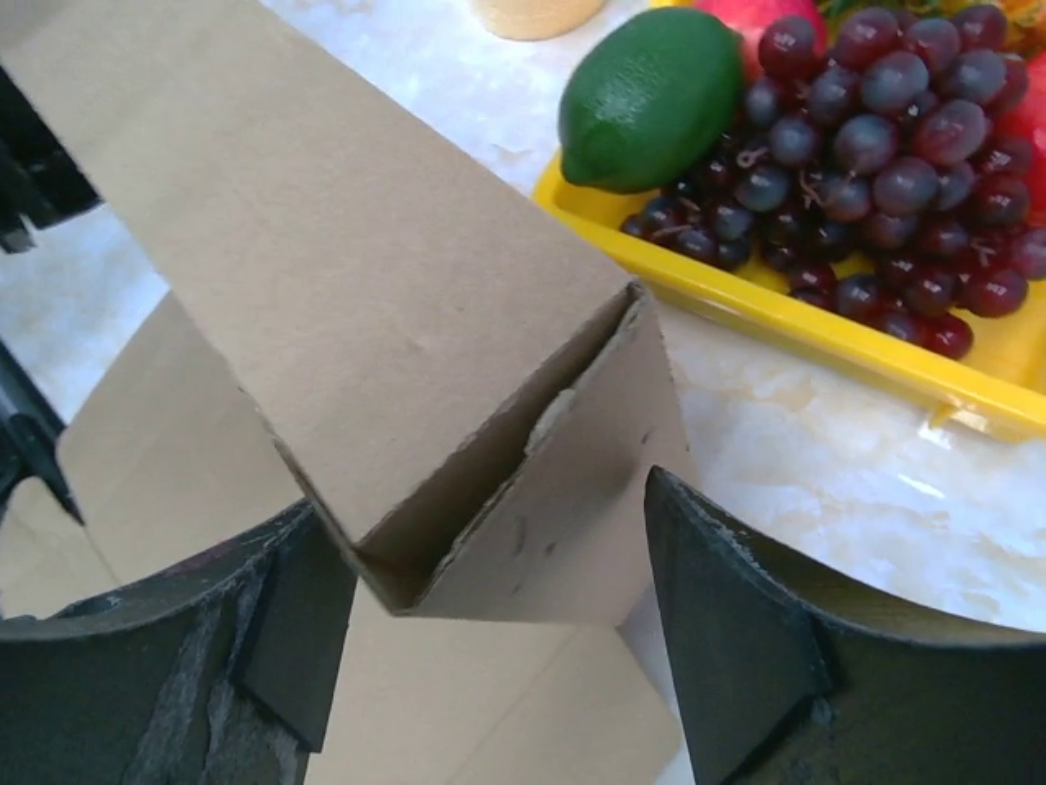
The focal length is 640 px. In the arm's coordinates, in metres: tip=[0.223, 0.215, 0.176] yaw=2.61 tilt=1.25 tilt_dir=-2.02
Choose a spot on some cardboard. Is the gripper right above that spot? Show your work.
Cardboard: at (451, 367)
Spot straight below the gripper: (506, 484)
Error right in the image ≈ 0.003 m
Error up in the image ≈ 0.008 m
Image right, in the arm's axes = (cos(yaw), sin(yaw)) = (cos(2.61), sin(2.61)) = (-0.862, 0.507)
Image up, in the arm's axes = (-sin(yaw), cos(yaw)) = (-0.507, -0.862)
Move = error right × image right + error up × image up = 0.003 × (-0.862, 0.507) + 0.008 × (-0.507, -0.862) = (-0.007, -0.005) m
Target = tip + move = (0.223, 0.215) + (-0.007, -0.005) = (0.216, 0.210) m
Length of the move = √((-0.007)² + (-0.005)²) = 0.009 m
Lined up (within 0.02 m)? 0.009 < 0.02, so yes
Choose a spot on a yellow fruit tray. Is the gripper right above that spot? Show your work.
Yellow fruit tray: at (992, 391)
Spot straight below the gripper: (506, 484)
Error right in the image ≈ 0.152 m
Error up in the image ≈ 0.049 m
Image right, in the arm's axes = (cos(yaw), sin(yaw)) = (cos(2.61), sin(2.61)) = (-0.862, 0.507)
Image up, in the arm's axes = (-sin(yaw), cos(yaw)) = (-0.507, -0.862)
Move = error right × image right + error up × image up = 0.152 × (-0.862, 0.507) + 0.049 × (-0.507, -0.862) = (-0.156, 0.035) m
Target = tip + move = (0.223, 0.215) + (-0.156, 0.035) = (0.067, 0.250) m
Length of the move = √((-0.156)² + 0.035²) = 0.160 m
Lined up (within 0.02 m)? 0.160 ≥ 0.02, so no
